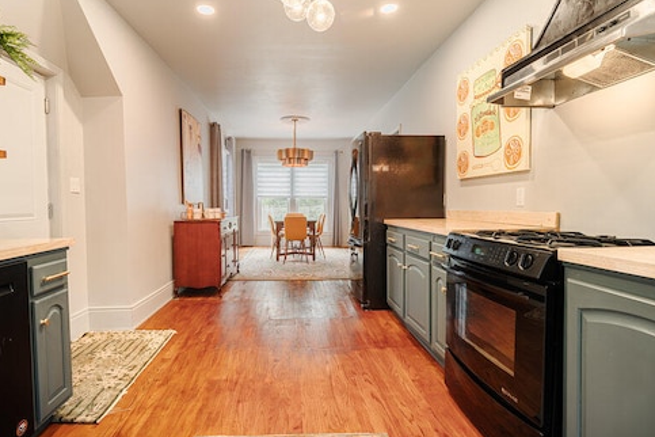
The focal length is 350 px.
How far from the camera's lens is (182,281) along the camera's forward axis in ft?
13.0

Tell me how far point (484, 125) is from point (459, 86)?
2.01 feet

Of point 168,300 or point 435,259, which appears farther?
point 168,300

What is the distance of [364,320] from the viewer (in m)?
3.28

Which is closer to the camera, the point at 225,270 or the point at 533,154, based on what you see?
the point at 533,154

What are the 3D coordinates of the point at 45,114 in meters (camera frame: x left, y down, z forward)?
(2.11, -0.77, 2.42)

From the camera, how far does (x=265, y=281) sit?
4909mm

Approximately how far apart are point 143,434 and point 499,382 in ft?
5.43

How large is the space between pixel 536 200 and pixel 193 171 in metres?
4.09

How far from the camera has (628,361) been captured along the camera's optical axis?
106 centimetres

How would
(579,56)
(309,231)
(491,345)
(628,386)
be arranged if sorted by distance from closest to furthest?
(628,386) < (579,56) < (491,345) < (309,231)

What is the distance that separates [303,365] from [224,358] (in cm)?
57

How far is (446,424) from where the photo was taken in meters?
1.78

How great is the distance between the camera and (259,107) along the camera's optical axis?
587 centimetres

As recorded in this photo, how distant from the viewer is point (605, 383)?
3.74 feet

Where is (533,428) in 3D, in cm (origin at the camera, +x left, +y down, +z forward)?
(-77, 79, 137)

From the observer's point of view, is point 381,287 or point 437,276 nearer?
point 437,276

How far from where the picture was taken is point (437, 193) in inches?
142

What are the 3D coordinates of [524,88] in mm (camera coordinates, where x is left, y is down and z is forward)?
(-1082, -720, 2013)

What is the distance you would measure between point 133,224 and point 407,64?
3.42 m

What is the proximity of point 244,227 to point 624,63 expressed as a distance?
7.77 m

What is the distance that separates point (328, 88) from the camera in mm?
4892

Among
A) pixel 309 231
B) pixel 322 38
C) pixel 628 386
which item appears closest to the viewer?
pixel 628 386
